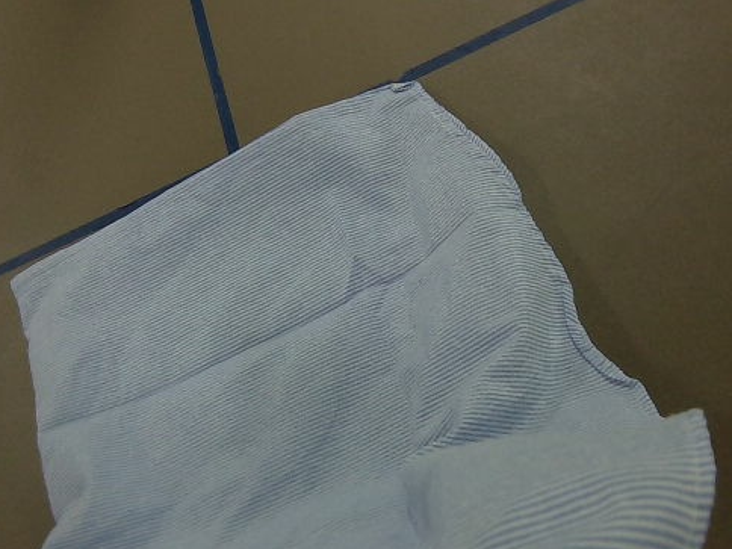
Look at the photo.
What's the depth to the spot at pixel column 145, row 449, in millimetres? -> 454
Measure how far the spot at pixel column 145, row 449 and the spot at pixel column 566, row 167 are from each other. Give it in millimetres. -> 319
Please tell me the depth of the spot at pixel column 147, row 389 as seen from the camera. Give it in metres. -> 0.470
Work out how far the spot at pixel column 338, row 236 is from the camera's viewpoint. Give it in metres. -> 0.456
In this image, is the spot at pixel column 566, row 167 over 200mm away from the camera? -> Yep.
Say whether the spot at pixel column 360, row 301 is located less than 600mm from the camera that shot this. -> Yep.
